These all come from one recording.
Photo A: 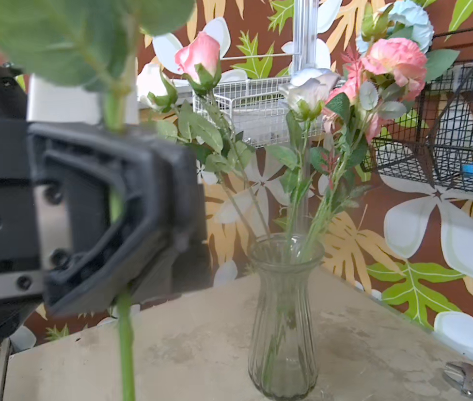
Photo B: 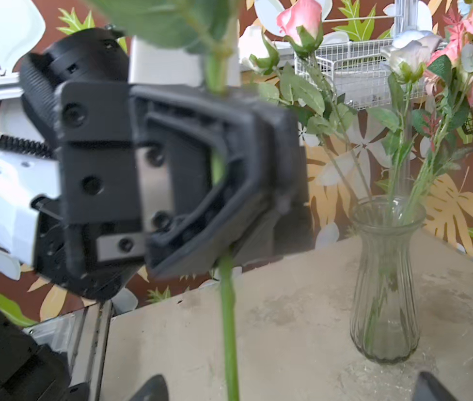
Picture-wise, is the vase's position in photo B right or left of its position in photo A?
right

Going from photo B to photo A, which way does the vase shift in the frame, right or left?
left

